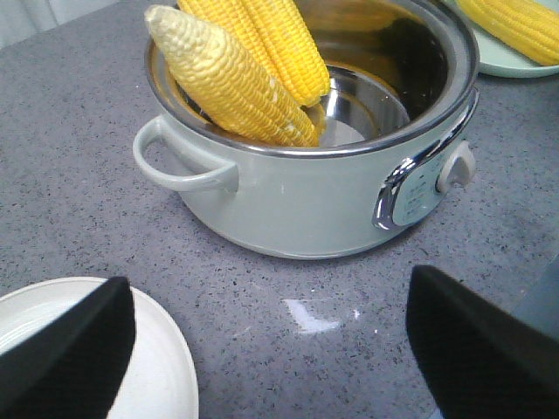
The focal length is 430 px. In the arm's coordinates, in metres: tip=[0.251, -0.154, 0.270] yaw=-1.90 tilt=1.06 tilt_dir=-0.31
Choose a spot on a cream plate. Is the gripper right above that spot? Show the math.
Cream plate: pixel (160, 386)
Where the gripper would land: below the picture
Error right in the picture ≈ -0.075 m
Error up in the picture ≈ 0.027 m
Picture right, in the arm's axes = (cos(yaw), sin(yaw)) = (cos(-1.90), sin(-1.90)) = (-0.323, -0.946)
Picture up, in the arm's axes = (-sin(yaw), cos(yaw)) = (0.946, -0.323)
Move = error right × picture right + error up × picture up = -0.075 × (-0.323, -0.946) + 0.027 × (0.946, -0.323) = (0.050, 0.062) m
Goal = tip + move = (0.251, -0.154) + (0.050, 0.062) = (0.301, -0.092) m
Distance to move = √(0.050² + 0.062²) = 0.080 m
Lined up (within 0.02 m)? 0.080 ≥ 0.02, so no
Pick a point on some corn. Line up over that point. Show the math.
Corn: pixel (216, 70)
Where the gripper would land: below the picture
Error right in the picture ≈ -0.028 m
Error up in the picture ≈ 0.137 m
Picture right, in the arm's axes = (cos(yaw), sin(yaw)) = (cos(-1.90), sin(-1.90)) = (-0.323, -0.946)
Picture up, in the arm's axes = (-sin(yaw), cos(yaw)) = (0.946, -0.323)
Move = error right × picture right + error up × picture up = -0.028 × (-0.323, -0.946) + 0.137 × (0.946, -0.323) = (0.139, -0.018) m
Goal = tip + move = (0.251, -0.154) + (0.139, -0.018) = (0.390, -0.172) m
Distance to move = √(0.139² + (-0.018)²) = 0.140 m
Lined up already (within 0.02 m)? 0.140 ≥ 0.02, so no
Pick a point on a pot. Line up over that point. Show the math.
Pot: pixel (400, 57)
Where the gripper would land: below the picture
Error right in the picture ≈ 0.111 m
Error up in the picture ≈ 0.269 m
Picture right, in the arm's axes = (cos(yaw), sin(yaw)) = (cos(-1.90), sin(-1.90)) = (-0.323, -0.946)
Picture up, in the arm's axes = (-sin(yaw), cos(yaw)) = (0.946, -0.323)
Move = error right × picture right + error up × picture up = 0.111 × (-0.323, -0.946) + 0.269 × (0.946, -0.323) = (0.219, -0.192) m
Goal = tip + move = (0.251, -0.154) + (0.219, -0.192) = (0.470, -0.346) m
Distance to move = √(0.219² + (-0.192)²) = 0.291 m
Lined up already (within 0.02 m)? 0.291 ≥ 0.02, so no
